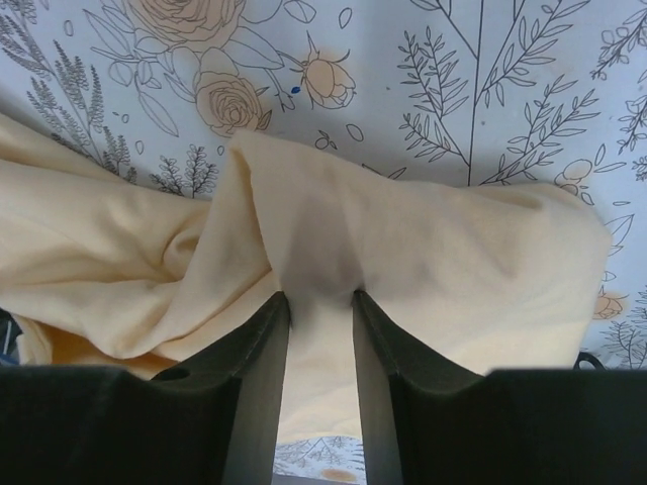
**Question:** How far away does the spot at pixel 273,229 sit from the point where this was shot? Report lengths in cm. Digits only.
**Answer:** 13.2

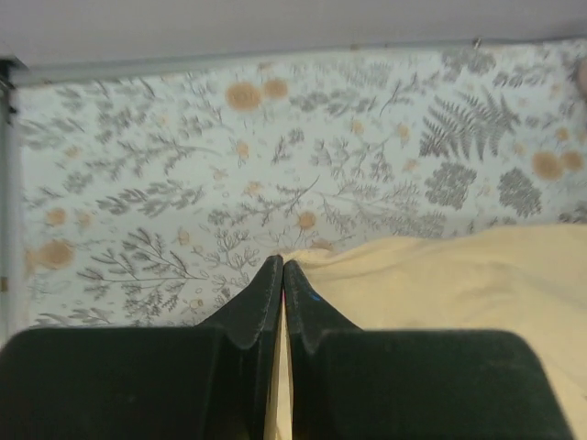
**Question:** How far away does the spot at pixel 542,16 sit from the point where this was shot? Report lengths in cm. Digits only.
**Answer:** 48.6

